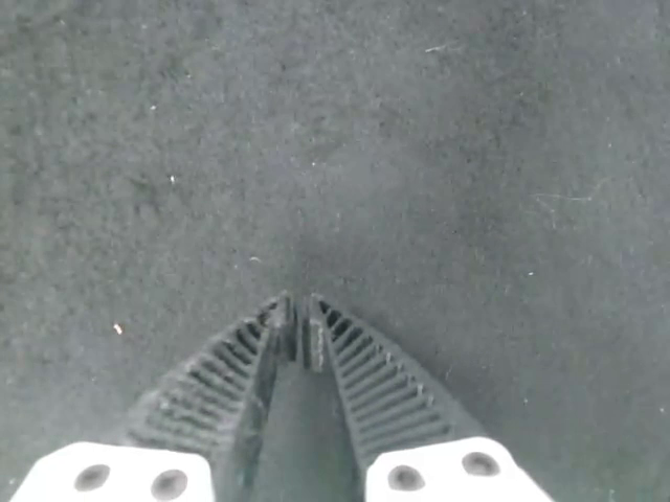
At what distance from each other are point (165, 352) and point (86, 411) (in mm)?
26

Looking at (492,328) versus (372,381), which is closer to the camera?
(372,381)

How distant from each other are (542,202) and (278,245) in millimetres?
80

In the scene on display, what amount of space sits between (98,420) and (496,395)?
0.11 meters

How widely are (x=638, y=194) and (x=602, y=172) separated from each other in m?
0.01

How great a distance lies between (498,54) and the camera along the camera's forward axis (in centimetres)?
14.2

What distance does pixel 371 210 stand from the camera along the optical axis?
0.449 feet

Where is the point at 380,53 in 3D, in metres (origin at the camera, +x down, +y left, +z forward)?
(-0.055, -0.015, 0.137)

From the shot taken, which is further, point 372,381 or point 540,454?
point 540,454

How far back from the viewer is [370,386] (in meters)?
0.10

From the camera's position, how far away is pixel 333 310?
0.12 metres

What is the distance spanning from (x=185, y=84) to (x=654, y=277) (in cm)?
15.1

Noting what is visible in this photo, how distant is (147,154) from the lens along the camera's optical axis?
0.426ft

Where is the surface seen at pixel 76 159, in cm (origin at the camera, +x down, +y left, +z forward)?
(-2.3, 6.7, 12.8)

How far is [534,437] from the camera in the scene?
0.464ft

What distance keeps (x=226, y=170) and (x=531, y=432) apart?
0.384 ft

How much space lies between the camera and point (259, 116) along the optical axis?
0.13m

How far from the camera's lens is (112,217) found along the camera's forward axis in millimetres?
129

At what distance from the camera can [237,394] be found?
93 mm

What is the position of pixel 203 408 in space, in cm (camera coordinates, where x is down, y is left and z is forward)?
(3.0, 2.3, 8.9)

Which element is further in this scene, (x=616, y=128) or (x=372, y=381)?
(x=616, y=128)
